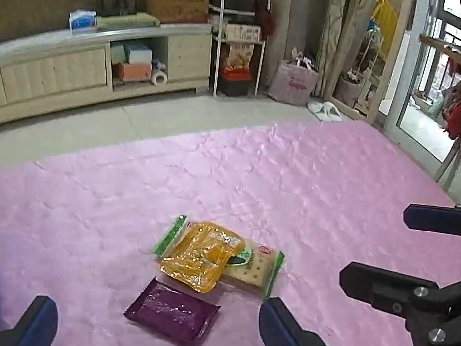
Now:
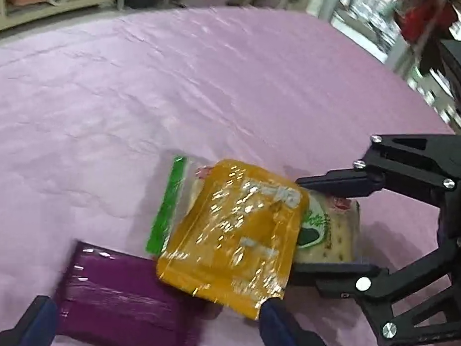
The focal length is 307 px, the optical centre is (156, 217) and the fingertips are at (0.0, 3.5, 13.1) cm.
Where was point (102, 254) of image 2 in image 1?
[167, 289]
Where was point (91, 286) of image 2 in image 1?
[156, 301]
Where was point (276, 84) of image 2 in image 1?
[300, 197]
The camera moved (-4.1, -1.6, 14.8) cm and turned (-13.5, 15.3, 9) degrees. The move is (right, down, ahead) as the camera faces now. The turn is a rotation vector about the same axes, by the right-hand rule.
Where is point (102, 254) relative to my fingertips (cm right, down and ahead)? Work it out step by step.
Same point in image 1: (167, 289)
Lens distortion: small
Without the rotation = (167, 289) rotated by (13.5, -15.3, -9) degrees = (90, 220)
Disparity in y = 220 - 254 = -34 px
Pixels from centre = 220 - 217 = 3 px
Depth = (focal length * move down - pixels from centre * move ahead) / disparity = (307 * (-1.6) - 3 * 14.8) / (-34) = (-491.2 - 44.4) / (-34) = -535.6 / (-34) = 15.8 cm
Right of the camera = (x - centre x) * depth / focal length = (102 - 156) * 15.8 / 307 = -2.8 cm
Down from the camera = (y - centre y) * depth / focal length = (254 - 217) * 15.8 / 307 = 1.9 cm
Offset = (right, down, depth) - fingertips = (-2.8, 1.9, 15.8) - (0.0, 3.5, 13.1) = (-2.8, -1.6, 2.7) cm
Between the fingers? no
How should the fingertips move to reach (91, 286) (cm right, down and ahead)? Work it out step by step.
Same point in image 1: (156, 301)
Lens distortion: small
Without the rotation = (156, 301) rotated by (13.5, -15.3, -9) degrees = (81, 233)
Disparity in y = 233 - 286 = -53 px
Pixels from centre = 233 - 217 = 16 px
Depth = (focal length * move down - pixels from centre * move ahead) / disparity = (307 * (-1.6) - 16 * 14.8) / (-53) = (-491.2 - 236.8) / (-53) = -728 / (-53) = 13.7 cm
Right of the camera: about -3.0 cm
Down from the camera: about 3.2 cm
Offset = (right, down, depth) - fingertips = (-3.0, 3.2, 13.7) - (0.0, 3.5, 13.1) = (-3.0, -0.3, 0.6) cm
Between the fingers? maybe
